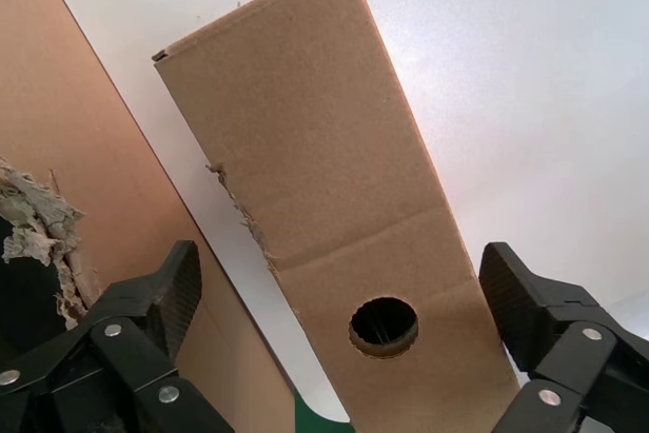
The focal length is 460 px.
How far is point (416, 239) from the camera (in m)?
0.13
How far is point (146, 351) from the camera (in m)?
0.10
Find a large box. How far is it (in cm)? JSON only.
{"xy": [280, 78], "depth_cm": 11.2}
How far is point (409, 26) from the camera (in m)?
0.30
